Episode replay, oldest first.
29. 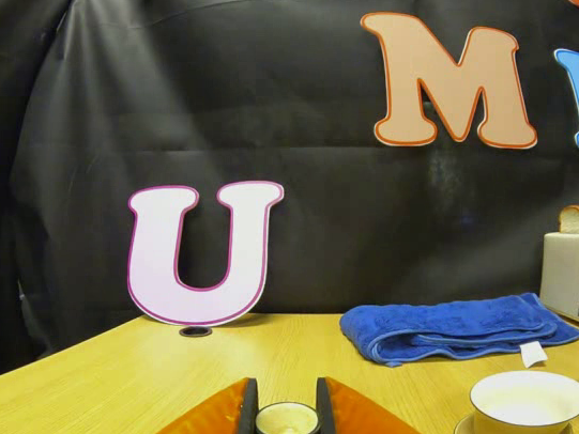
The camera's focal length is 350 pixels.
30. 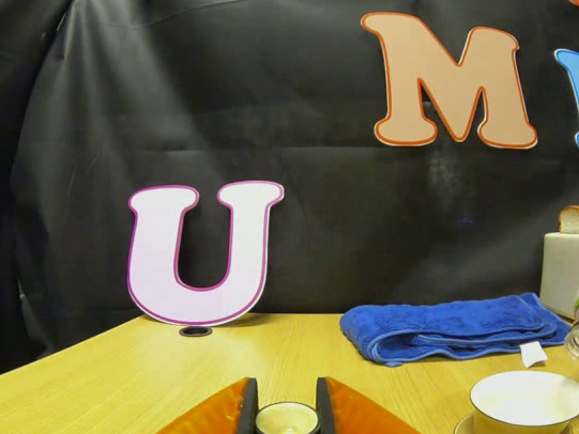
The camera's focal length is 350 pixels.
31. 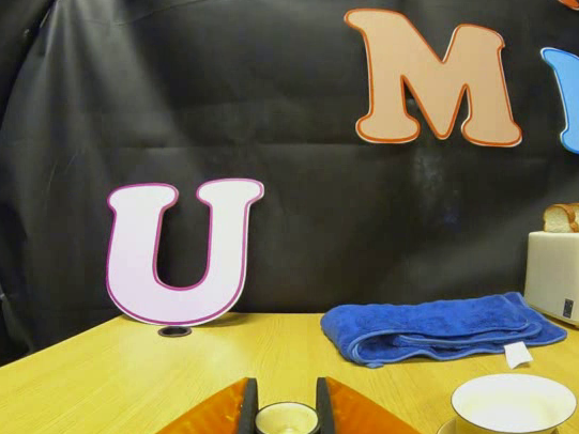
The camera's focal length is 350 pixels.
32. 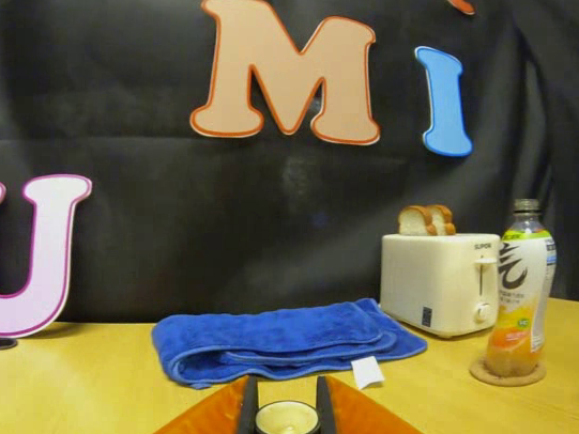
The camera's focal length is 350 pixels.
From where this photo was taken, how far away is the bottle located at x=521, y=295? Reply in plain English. The image puts the bottle located at x=521, y=295 at a depth of 27.2 cm.
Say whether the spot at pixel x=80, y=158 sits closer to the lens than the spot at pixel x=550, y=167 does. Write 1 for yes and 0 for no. 1
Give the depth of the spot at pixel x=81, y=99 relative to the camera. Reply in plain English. The spot at pixel x=81, y=99 sits 46.5 cm from the camera.
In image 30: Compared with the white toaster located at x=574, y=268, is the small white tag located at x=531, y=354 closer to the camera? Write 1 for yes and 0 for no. 1
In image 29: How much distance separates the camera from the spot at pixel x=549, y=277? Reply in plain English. The spot at pixel x=549, y=277 lies at roughly 50.0 cm from the camera.
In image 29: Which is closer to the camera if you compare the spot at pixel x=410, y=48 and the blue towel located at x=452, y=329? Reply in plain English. Of the spot at pixel x=410, y=48 and the blue towel located at x=452, y=329, the lower depth value goes to the blue towel located at x=452, y=329.
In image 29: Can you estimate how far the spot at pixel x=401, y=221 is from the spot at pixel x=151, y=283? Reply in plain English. The real-world distance between the spot at pixel x=151, y=283 and the spot at pixel x=401, y=221 is approximately 46.2 cm.
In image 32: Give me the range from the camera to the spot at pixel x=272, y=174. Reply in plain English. By my estimate, the spot at pixel x=272, y=174 is 56.4 cm from the camera.
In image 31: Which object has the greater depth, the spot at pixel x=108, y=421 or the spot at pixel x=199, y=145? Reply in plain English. Between the spot at pixel x=108, y=421 and the spot at pixel x=199, y=145, the more distant from the lens is the spot at pixel x=199, y=145.
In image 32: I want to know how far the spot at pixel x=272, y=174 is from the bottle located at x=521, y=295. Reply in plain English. The real-world distance between the spot at pixel x=272, y=174 and the bottle located at x=521, y=295 is approximately 42.3 cm.
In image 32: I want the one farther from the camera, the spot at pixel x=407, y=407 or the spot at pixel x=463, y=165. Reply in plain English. Of the two, the spot at pixel x=407, y=407 and the spot at pixel x=463, y=165, the farther is the spot at pixel x=463, y=165.
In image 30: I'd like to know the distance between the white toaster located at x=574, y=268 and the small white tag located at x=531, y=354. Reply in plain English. The distance from the white toaster located at x=574, y=268 to the small white tag located at x=531, y=354 is 22.1 cm.
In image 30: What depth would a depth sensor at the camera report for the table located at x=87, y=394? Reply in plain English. Seen from the camera, the table located at x=87, y=394 lies at a depth of 25.1 cm.
